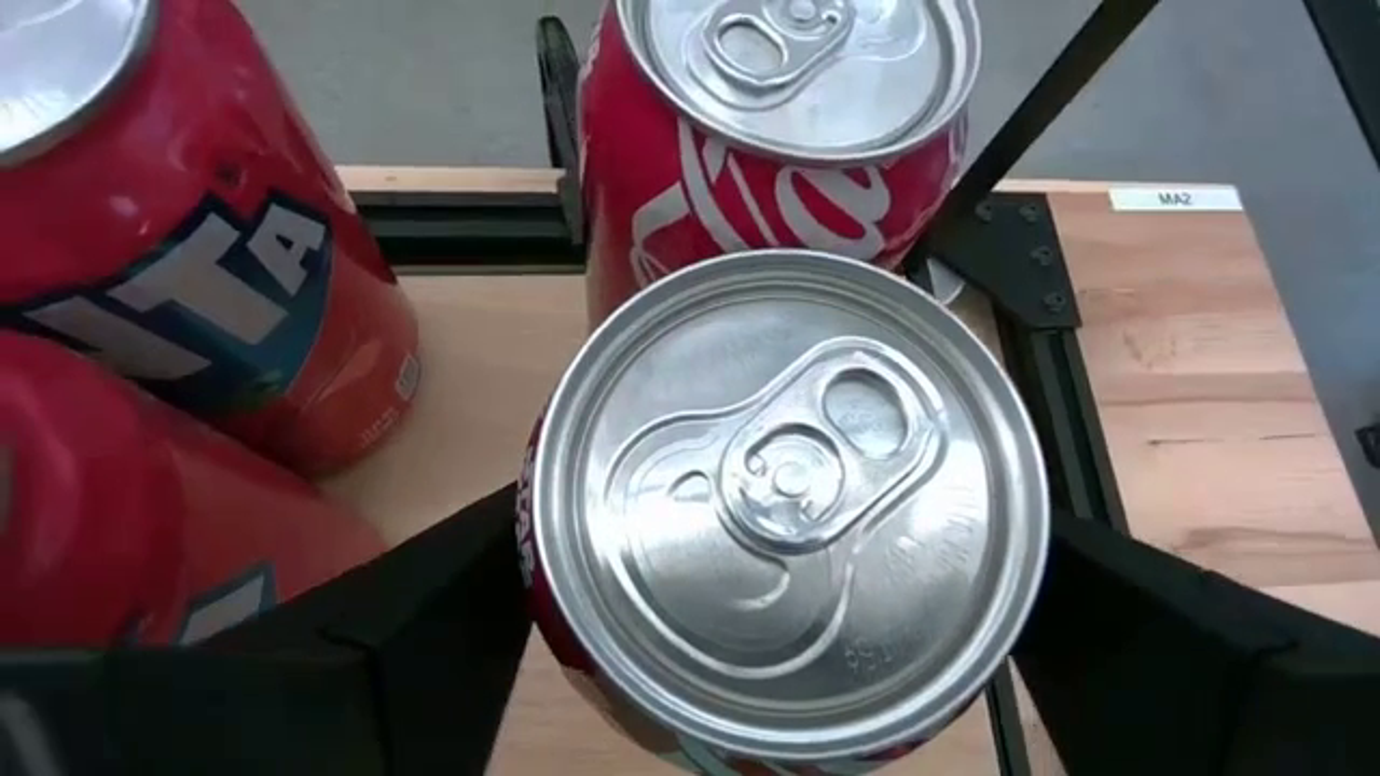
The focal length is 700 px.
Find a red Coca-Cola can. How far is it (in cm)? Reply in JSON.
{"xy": [788, 496], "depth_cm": 7.0}
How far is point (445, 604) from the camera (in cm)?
7.2
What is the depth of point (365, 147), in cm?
122.2
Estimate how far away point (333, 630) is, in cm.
6.1
